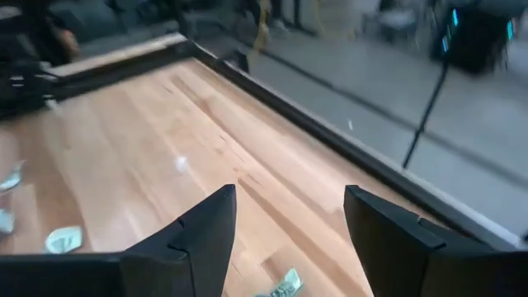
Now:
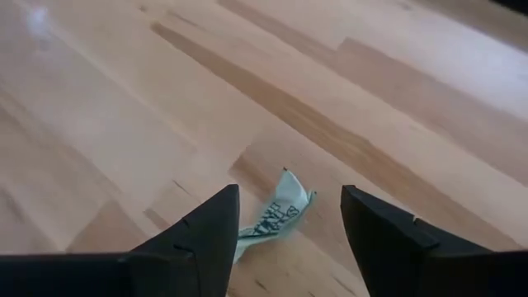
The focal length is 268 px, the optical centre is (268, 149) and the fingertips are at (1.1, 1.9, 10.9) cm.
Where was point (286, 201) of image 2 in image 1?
[289, 283]
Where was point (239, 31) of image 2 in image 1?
[281, 192]
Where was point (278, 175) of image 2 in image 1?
[287, 269]
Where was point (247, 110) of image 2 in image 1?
[277, 234]
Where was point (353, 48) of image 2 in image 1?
[339, 214]
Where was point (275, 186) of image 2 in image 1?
[284, 275]
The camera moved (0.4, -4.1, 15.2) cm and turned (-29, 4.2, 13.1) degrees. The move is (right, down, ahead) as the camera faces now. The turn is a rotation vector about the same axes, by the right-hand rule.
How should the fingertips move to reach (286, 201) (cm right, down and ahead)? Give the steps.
Same point in image 1: (289, 283)
Lens distortion: small
With the camera's turn undone = (289, 283) rotated by (29, -4.2, -13.1) degrees = (280, 133)
Parallax in y = 133 - 201 = -68 px
Pixels from centre = 133 - 149 = -16 px
Depth = (focal length * move down - pixels from centre * move ahead) / parallax = (268 * (-4.1) - (-16) * 15.2) / (-68) = (-1098.8 - (-243.2)) / (-68) = -855.6 / (-68) = 12.6 cm
Right of the camera = (x - centre x) * depth / focal length = (286 - 268) * 12.6 / 268 = 0.8 cm
Down from the camera = (y - centre y) * depth / focal length = (201 - 149) * 12.6 / 268 = 2.4 cm
From the fingertips = (right, down, depth) - fingertips = (0.8, 2.4, 12.6) - (1.1, 1.9, 10.9) = (-0.3, 0.5, 1.7) cm
Would the fingertips close on that exact spot? maybe
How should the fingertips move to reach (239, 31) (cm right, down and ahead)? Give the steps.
Same point in image 1: (281, 192)
Lens distortion: small, but the point shifts too little to triangulate reliably
Depth ~ 18.0 cm
Right of the camera = (x - centre x) * depth / focal length = (239 - 268) * 18.0 / 268 = -1.9 cm
Down from the camera = (y - centre y) * depth / focal length = (31 - 149) * 18.0 / 268 = -7.9 cm
From the fingertips = (right, down, depth) - fingertips = (-1.9, -7.9, 18.0) - (1.1, 1.9, 10.9) = (-3.0, -9.8, 7.1) cm
Would the fingertips close on that exact spot? no
